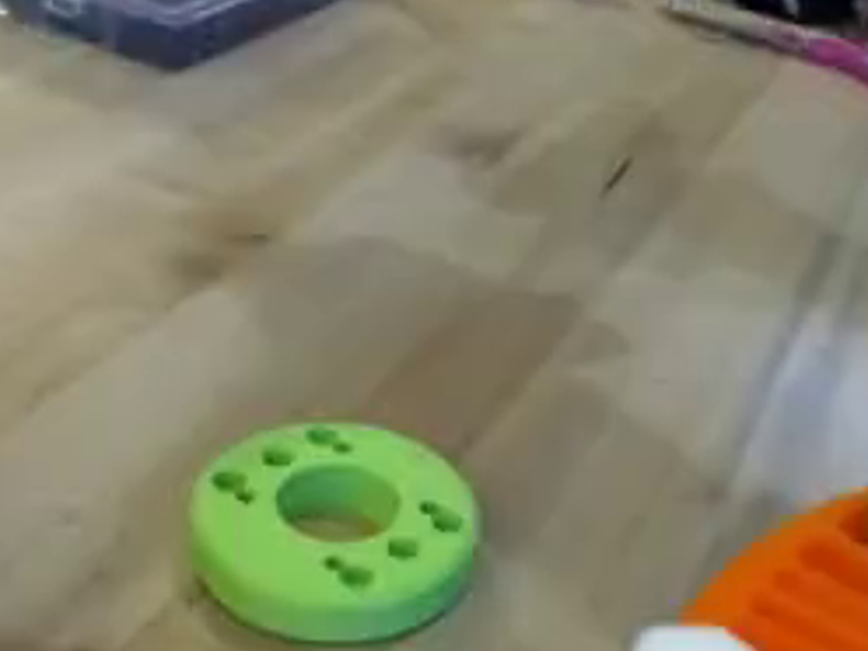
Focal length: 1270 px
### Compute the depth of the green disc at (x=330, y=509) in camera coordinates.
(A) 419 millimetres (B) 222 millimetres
A

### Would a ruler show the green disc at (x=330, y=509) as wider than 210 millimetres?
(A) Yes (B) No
B

